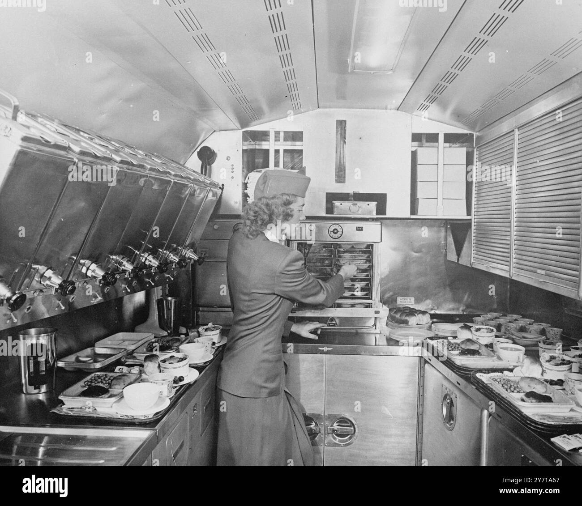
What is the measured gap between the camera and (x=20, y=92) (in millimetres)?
1822

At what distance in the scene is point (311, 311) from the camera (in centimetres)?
341

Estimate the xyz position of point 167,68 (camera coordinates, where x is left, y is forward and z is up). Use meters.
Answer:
(0.64, 2.36, 0.95)

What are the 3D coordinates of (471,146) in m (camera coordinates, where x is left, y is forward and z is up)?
(-1.51, 3.81, 0.89)

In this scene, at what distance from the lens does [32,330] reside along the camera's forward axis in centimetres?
205

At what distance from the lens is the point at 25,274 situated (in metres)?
1.62

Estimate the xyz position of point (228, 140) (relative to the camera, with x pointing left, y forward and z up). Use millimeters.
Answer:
(516, 3773, 929)

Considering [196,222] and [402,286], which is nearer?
[196,222]

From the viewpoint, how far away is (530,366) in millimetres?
2365

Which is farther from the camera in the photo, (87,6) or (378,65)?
(378,65)

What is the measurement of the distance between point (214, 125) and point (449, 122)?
6.19ft

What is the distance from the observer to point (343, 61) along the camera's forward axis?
268cm

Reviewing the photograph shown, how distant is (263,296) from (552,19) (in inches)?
70.9

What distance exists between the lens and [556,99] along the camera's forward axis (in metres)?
2.40

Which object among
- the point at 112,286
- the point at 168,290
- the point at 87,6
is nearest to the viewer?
the point at 87,6

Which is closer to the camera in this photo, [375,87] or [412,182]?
[375,87]

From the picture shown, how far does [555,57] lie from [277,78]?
1.50m

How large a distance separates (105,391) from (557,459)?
176 cm

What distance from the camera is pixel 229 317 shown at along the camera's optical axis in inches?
139

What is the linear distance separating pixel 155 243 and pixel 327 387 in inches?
61.5

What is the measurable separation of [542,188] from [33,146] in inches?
97.6

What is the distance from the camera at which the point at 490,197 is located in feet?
10.9

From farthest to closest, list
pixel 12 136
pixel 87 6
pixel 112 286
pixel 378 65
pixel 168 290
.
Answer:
1. pixel 168 290
2. pixel 378 65
3. pixel 112 286
4. pixel 87 6
5. pixel 12 136
